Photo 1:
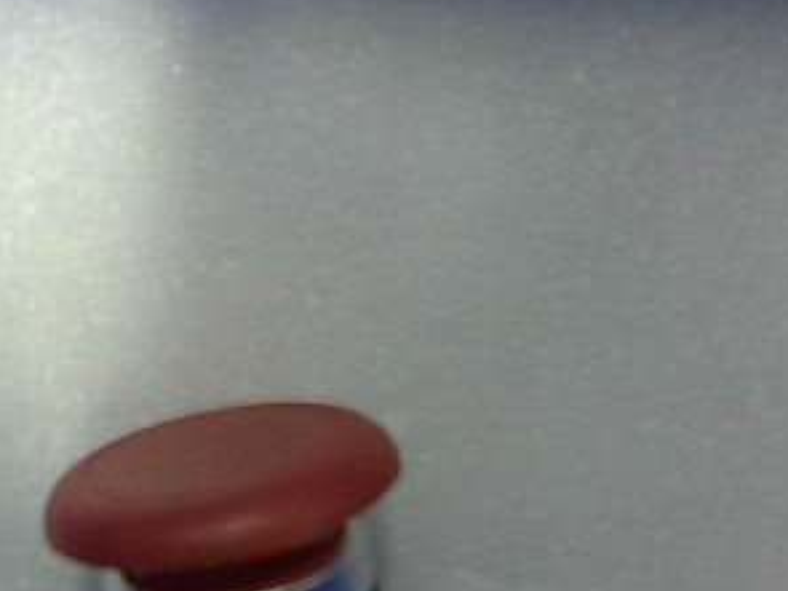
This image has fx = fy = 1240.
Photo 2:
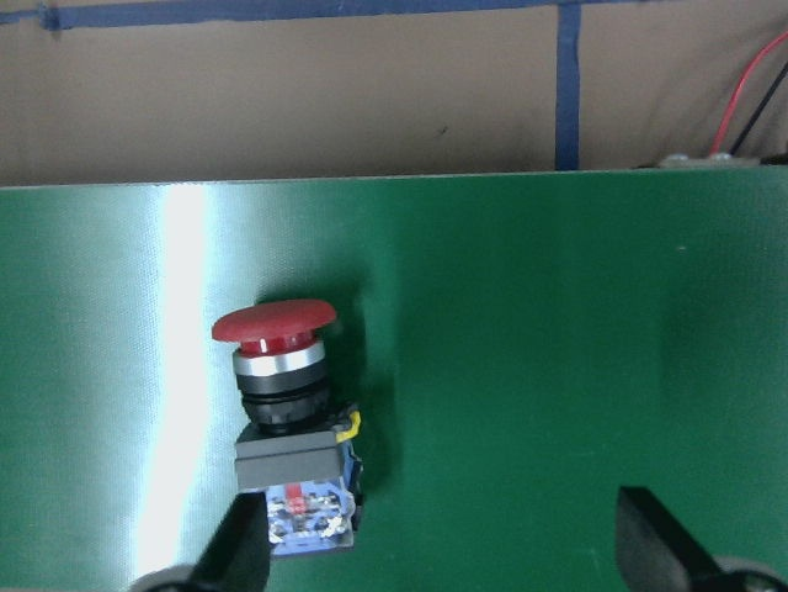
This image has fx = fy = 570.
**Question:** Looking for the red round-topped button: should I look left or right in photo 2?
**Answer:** Left.

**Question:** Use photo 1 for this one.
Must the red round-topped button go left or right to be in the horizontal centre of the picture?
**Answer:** Right.

